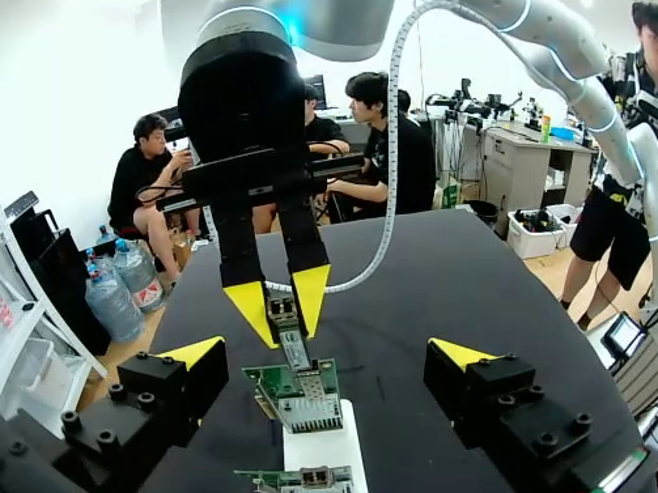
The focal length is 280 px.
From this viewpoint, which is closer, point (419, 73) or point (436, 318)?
point (436, 318)

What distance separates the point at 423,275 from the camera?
45.7 cm

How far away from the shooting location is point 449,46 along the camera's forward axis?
2.051m

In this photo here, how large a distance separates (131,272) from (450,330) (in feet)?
5.380

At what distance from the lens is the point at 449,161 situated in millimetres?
2338

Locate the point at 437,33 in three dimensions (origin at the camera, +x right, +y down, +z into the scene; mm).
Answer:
(1112, -2147, 2003)

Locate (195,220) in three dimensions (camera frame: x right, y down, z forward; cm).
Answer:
(-98.4, -19.0, 186.2)

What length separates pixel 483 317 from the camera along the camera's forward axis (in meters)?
0.360

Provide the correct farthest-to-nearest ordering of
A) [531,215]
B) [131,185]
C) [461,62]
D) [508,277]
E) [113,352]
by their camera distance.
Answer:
[461,62] > [531,215] > [131,185] > [113,352] > [508,277]

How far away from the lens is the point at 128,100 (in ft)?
6.654

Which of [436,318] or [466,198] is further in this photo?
[466,198]

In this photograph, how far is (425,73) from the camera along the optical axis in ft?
7.408

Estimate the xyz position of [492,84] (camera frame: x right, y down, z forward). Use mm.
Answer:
(1753, -1714, 2176)

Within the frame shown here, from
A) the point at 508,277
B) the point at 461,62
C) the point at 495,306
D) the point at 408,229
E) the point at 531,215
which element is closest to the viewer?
the point at 495,306

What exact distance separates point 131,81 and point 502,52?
404.6 centimetres

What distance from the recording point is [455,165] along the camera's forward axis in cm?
230.9

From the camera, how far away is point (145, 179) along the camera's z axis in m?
1.386

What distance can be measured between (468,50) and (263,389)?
319.9 centimetres

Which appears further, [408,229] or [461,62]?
[461,62]

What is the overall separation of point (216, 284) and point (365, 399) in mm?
344

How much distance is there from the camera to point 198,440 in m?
0.240

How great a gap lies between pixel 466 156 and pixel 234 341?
2.560m

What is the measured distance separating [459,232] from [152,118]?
65.63 inches
